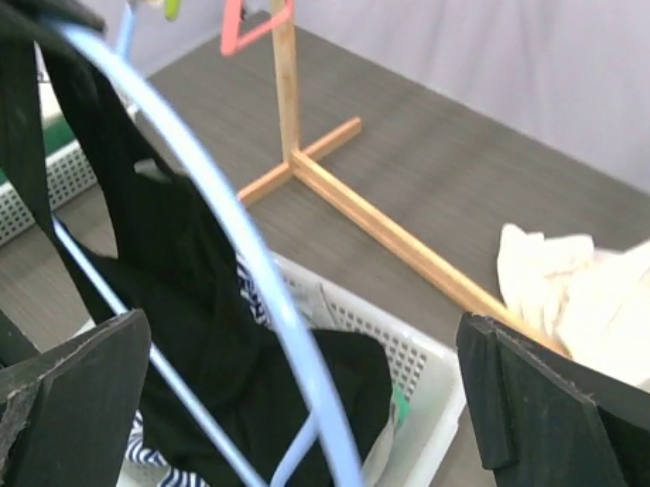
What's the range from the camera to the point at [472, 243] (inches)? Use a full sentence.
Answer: In camera coordinates, the point at [472, 243] has a depth of 28.8 in.
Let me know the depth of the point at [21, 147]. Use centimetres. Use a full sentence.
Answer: Looking through the camera, the point at [21, 147] is about 28.2 cm away.
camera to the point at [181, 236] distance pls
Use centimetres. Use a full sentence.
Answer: The point at [181, 236] has a depth from the camera of 36.5 cm.
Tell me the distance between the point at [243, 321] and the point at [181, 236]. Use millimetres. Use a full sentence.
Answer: Taking depth into account, the point at [243, 321] and the point at [181, 236] are 105 mm apart.
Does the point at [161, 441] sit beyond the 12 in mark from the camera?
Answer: Yep.
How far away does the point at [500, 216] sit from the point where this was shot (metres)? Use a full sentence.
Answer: The distance from the camera to the point at [500, 216] is 0.761 m.
